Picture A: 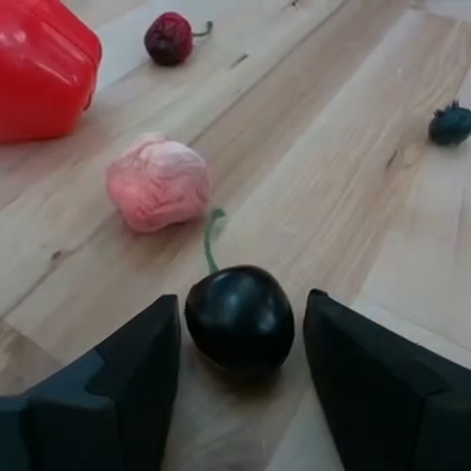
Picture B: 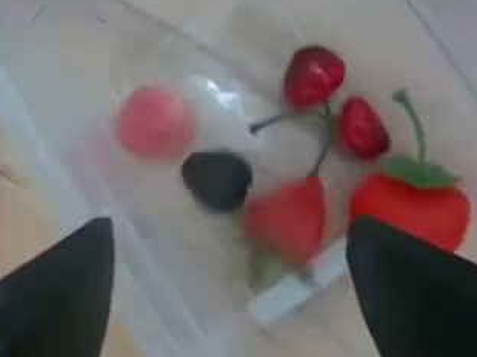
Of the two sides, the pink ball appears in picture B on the left.
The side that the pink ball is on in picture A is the left.
